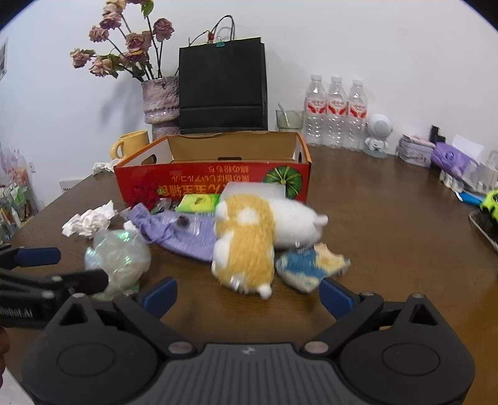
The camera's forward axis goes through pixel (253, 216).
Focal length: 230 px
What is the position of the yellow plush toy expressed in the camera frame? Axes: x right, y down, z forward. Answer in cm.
-0.5, 0.2, 20.9
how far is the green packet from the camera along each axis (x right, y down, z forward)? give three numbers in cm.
-8.3, -3.0, 32.9
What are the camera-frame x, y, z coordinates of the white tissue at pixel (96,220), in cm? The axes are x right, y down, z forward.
-23.2, -0.6, 29.3
